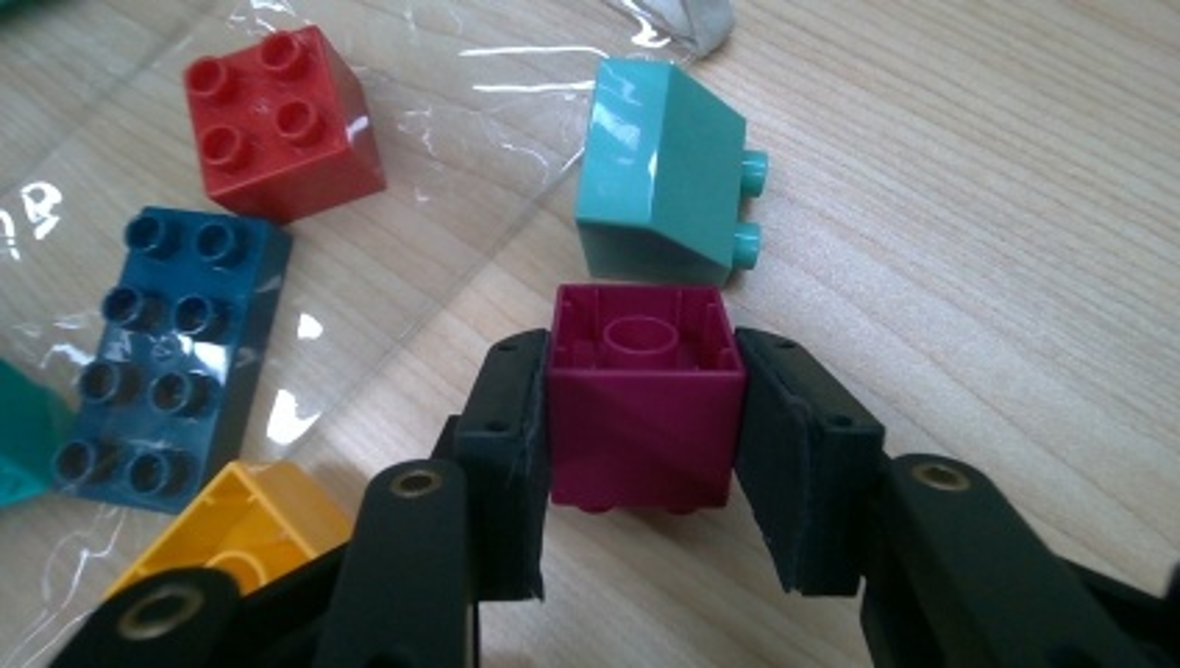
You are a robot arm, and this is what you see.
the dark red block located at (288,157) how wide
4 cm
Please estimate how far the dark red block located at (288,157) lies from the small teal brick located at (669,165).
8 cm
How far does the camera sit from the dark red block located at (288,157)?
12 cm
